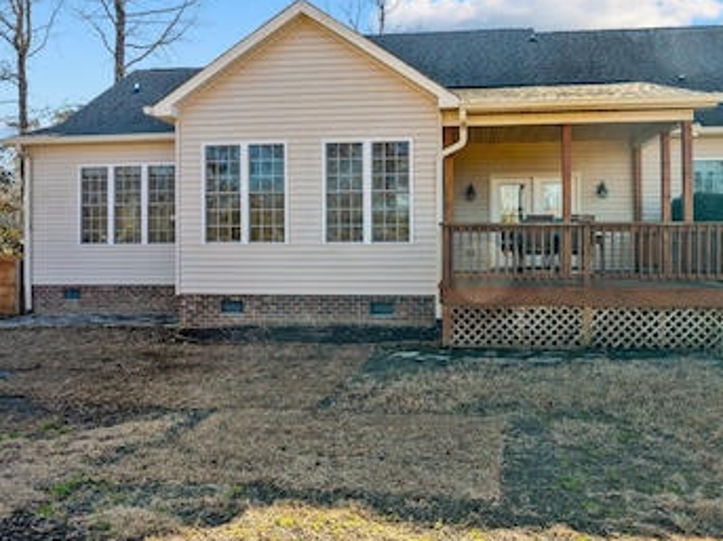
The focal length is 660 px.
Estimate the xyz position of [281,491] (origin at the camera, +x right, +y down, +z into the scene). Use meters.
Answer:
(-0.50, 1.42, 4.40)

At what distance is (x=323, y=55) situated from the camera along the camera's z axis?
10506 mm

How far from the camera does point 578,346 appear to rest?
366 inches

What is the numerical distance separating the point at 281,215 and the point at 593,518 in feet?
26.0

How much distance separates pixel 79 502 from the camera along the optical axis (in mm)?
4308

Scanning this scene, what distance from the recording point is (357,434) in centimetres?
560

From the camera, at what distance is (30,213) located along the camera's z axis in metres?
13.8

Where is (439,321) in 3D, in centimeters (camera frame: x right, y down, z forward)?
(126, 79, 1055)

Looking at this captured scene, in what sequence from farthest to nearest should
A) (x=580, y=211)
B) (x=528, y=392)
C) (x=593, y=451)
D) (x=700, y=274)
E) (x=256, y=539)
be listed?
(x=580, y=211) > (x=700, y=274) > (x=528, y=392) > (x=593, y=451) > (x=256, y=539)

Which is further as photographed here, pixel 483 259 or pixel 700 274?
pixel 483 259

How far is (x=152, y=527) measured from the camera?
153 inches

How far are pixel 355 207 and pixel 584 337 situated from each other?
160 inches

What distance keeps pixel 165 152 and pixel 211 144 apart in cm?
253

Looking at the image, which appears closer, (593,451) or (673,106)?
(593,451)

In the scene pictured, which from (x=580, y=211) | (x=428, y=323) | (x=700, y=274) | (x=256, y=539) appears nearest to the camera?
(x=256, y=539)

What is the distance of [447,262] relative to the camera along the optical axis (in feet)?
30.7

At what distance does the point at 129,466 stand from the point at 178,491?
71cm

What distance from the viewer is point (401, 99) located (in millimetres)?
10368

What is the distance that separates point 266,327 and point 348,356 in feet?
8.30

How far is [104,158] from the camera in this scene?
13.4 meters

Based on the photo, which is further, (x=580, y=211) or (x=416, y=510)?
(x=580, y=211)

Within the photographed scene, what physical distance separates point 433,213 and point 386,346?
2246 mm

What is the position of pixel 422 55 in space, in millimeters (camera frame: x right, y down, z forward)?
(1482, -5125, 15510)
